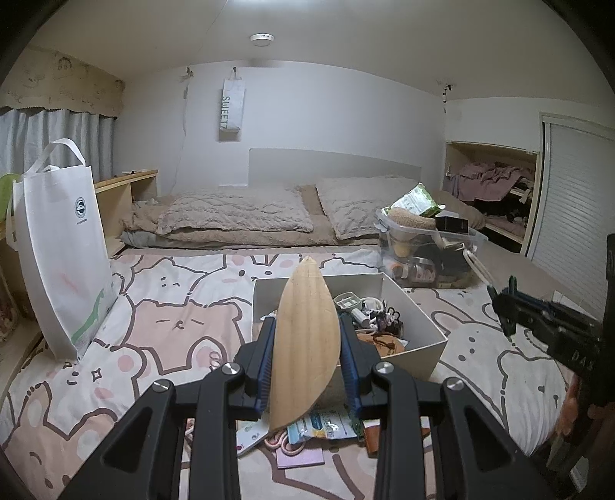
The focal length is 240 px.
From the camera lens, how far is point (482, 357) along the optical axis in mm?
401

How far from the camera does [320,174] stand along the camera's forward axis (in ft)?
4.364

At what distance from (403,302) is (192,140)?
1.312 metres

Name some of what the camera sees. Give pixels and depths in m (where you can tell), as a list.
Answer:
- cartoon quilt (173, 319): 0.498 m
- clear plastic bin (427, 254)
- wooden shelf (123, 181): 0.755 m
- white open box (427, 314)
- white tote bag (62, 250)

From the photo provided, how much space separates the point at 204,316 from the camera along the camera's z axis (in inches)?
21.11

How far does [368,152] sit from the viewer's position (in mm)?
1340

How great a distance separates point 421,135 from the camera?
1.343 metres

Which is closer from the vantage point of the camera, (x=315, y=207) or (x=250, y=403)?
(x=250, y=403)

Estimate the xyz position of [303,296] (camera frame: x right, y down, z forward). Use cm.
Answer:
(-0.1, 1.7, 12.0)

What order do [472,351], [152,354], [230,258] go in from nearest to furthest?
[152,354]
[472,351]
[230,258]

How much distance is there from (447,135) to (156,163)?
200.2 centimetres

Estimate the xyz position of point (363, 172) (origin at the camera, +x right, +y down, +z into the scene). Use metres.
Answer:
(0.370, -0.576, 1.376)

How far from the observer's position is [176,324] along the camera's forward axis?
486 millimetres

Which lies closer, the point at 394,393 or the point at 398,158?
the point at 394,393

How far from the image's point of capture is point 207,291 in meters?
0.631

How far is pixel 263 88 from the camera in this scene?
104.6cm

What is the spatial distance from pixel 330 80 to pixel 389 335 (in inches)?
54.92

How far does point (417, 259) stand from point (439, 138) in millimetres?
1322
